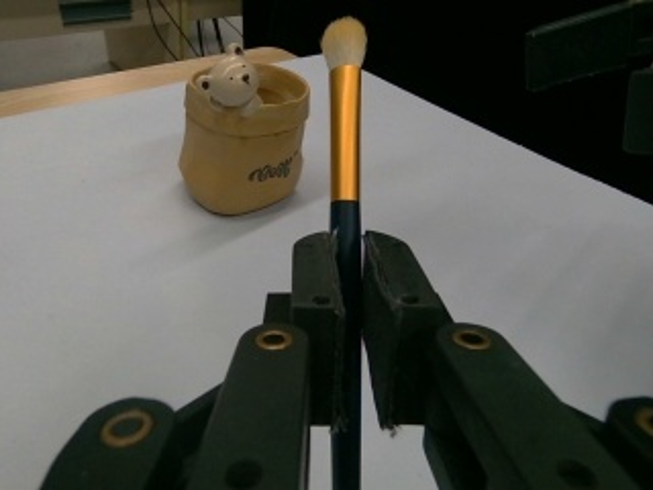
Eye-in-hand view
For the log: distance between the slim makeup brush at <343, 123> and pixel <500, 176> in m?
0.343

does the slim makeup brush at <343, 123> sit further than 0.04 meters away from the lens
Yes.

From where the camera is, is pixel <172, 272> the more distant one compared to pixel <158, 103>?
No.

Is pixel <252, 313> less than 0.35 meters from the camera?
Yes.

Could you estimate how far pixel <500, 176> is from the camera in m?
0.402

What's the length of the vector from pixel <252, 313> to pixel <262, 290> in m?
0.017

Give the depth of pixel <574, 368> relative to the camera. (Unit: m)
0.250

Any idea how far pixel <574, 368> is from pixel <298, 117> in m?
0.216

